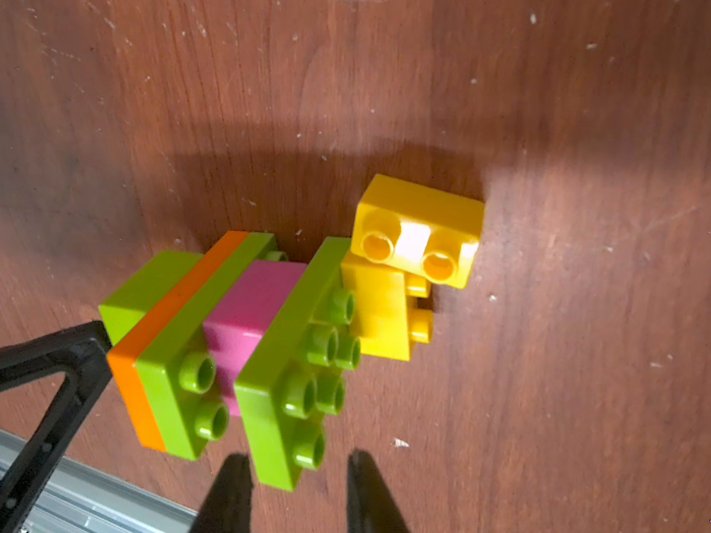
**Which word wrongly describes where the pink brick at [243, 315] is relative to the yellow lego brick at [419, 225], right or left? Answer in JSON.**
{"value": "right"}

**Suppose the robot spins its wrist half a turn around the camera's viewing axis. Would the pink brick at [243, 315] then appear right or left of the yellow lego brick at [419, 225]? Answer in JSON.**
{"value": "right"}

